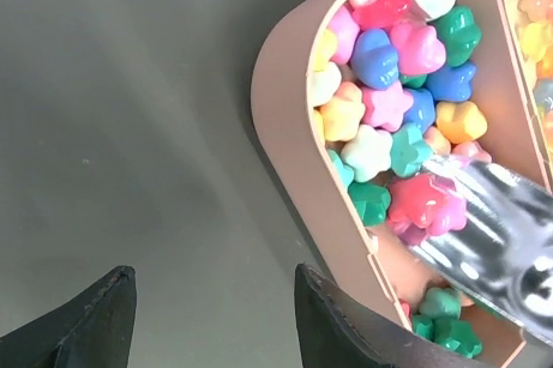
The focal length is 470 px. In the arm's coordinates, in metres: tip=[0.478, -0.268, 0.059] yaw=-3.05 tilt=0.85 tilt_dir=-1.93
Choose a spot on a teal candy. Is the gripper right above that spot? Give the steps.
Teal candy: pixel (440, 302)
Where the gripper would land: (175, 256)
Gap right in the picture ≈ 0.130 m
Gap up in the picture ≈ -0.033 m
Picture right, in the arm's axes = (cos(yaw), sin(yaw)) = (cos(-3.05), sin(-3.05)) = (-0.996, -0.091)
Picture up, in the arm's axes = (-sin(yaw), cos(yaw)) = (0.091, -0.996)
Move = gap right × picture right + gap up × picture up = 0.130 × (-0.996, -0.091) + (-0.033) × (0.091, -0.996) = (-0.132, 0.021) m
Goal = tip + move = (0.478, -0.268) + (-0.132, 0.021) = (0.346, -0.247) m
Distance to move = √((-0.132)² + 0.021²) = 0.134 m
Lined up (within 0.02 m)? 0.134 ≥ 0.02, so no
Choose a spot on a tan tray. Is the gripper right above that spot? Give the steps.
Tan tray: pixel (382, 276)
Where the gripper would land: (175, 256)
Gap right in the picture ≈ 0.065 m
Gap up in the picture ≈ -0.006 m
Picture right, in the arm's axes = (cos(yaw), sin(yaw)) = (cos(-3.05), sin(-3.05)) = (-0.996, -0.091)
Picture up, in the arm's axes = (-sin(yaw), cos(yaw)) = (0.091, -0.996)
Move = gap right × picture right + gap up × picture up = 0.065 × (-0.996, -0.091) + (-0.006) × (0.091, -0.996) = (-0.065, 0.000) m
Goal = tip + move = (0.478, -0.268) + (-0.065, 0.000) = (0.413, -0.268) m
Distance to move = √((-0.065)² + 0.000²) = 0.065 m
Lined up (within 0.02 m)? 0.065 ≥ 0.02, so no
